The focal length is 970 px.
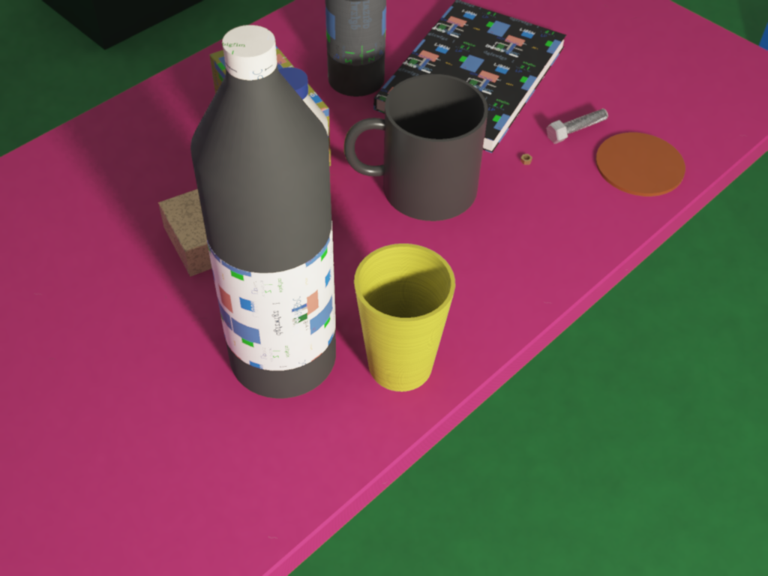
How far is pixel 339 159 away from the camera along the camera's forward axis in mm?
945

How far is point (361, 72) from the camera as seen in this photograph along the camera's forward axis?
0.981m

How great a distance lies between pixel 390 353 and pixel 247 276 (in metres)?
0.135

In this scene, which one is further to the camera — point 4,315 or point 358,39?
point 358,39

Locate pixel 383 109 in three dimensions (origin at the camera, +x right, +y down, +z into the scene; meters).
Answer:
(0.000, -0.183, 0.988)

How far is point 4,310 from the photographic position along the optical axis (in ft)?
2.692

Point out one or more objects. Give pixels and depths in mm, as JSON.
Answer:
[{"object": "cup", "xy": [403, 295], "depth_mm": 767}, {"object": "bottle", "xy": [268, 221], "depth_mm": 611}]

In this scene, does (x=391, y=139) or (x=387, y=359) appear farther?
(x=391, y=139)

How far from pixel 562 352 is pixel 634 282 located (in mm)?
232

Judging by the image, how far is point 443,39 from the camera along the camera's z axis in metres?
1.042

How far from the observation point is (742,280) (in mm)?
1883

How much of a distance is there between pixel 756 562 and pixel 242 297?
116.5cm

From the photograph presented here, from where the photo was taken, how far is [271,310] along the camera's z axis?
0.681 metres

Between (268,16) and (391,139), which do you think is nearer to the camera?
(391,139)

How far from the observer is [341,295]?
2.748ft

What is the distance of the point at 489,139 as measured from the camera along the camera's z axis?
3.105ft

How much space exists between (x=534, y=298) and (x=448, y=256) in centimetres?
8.6

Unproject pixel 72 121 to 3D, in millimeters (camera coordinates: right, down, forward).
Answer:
(-314, -168, 974)
